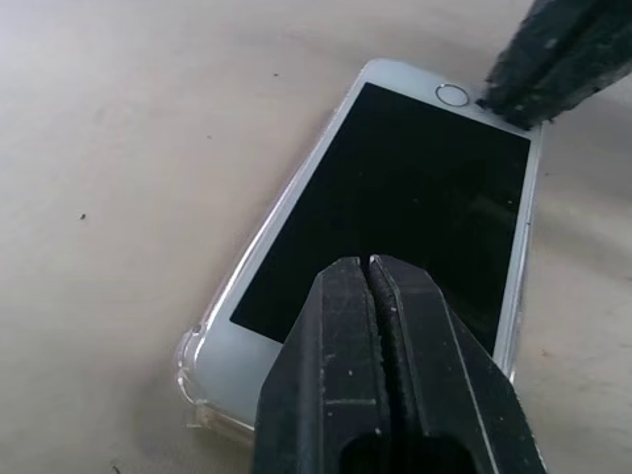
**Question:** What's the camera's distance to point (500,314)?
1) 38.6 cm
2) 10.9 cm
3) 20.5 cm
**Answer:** 2) 10.9 cm

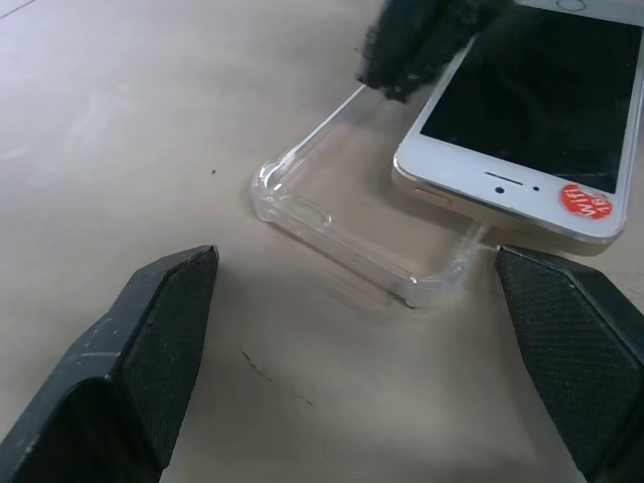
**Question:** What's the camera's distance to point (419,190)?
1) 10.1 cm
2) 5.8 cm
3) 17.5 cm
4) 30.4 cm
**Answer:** 1) 10.1 cm

